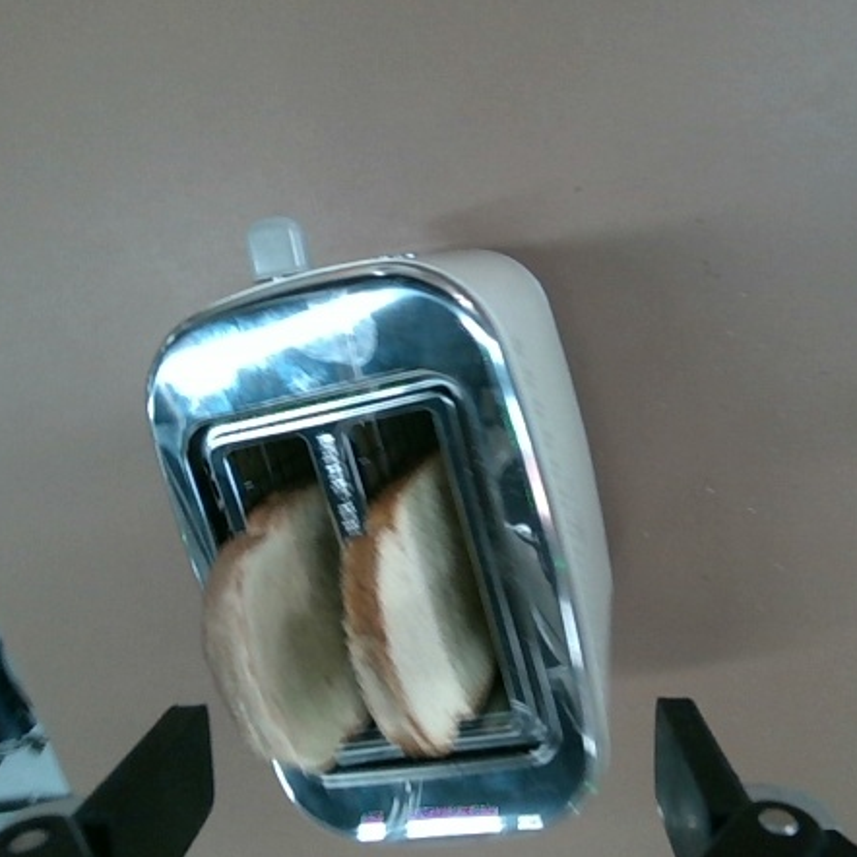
lateral correction for the slices at [355, 631] - Left.
lateral correction for the toaster at [538, 448] - Right.
Camera frame vertical offset sign from the gripper's centerline for the toaster at [538, 448] - Up.
the toaster at [538, 448] approach-axis distance ahead of gripper - 12 cm.
